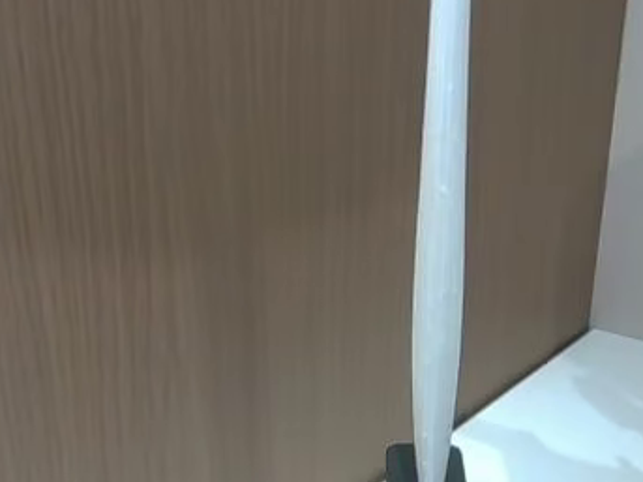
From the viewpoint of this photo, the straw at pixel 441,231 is 0.152 m away.
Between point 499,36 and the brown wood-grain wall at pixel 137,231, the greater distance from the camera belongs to point 499,36.
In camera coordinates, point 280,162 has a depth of 0.385 m.
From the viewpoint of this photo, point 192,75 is 0.334 m away.
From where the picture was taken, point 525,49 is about 0.574 m away.
